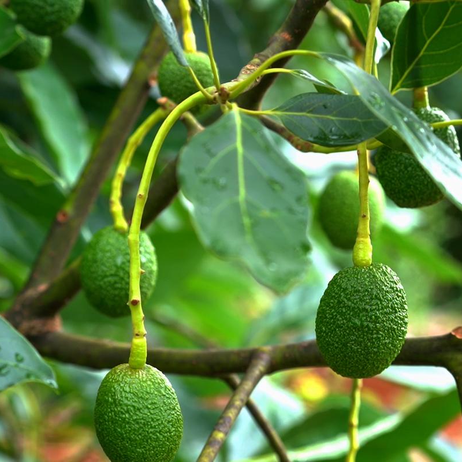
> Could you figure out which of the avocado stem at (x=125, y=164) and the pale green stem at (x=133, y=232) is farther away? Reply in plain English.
Of the avocado stem at (x=125, y=164) and the pale green stem at (x=133, y=232), the one with the larger depth is the avocado stem.
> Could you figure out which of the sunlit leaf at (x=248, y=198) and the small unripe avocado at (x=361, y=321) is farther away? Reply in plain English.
Of the sunlit leaf at (x=248, y=198) and the small unripe avocado at (x=361, y=321), the one with the larger depth is the small unripe avocado.
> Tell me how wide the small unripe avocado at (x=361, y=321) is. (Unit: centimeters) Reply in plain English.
The small unripe avocado at (x=361, y=321) is roughly 6.7 centimeters across.
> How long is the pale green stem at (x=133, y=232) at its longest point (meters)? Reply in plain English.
Tip to tip, the pale green stem at (x=133, y=232) measures about 0.185 meters.
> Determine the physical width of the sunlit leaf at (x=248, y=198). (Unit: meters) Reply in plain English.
The sunlit leaf at (x=248, y=198) is approximately 0.072 meters in width.
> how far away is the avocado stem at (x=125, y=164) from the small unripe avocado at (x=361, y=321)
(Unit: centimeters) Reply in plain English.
As the crow flies, the small unripe avocado at (x=361, y=321) to the avocado stem at (x=125, y=164) is 28.6 centimeters.
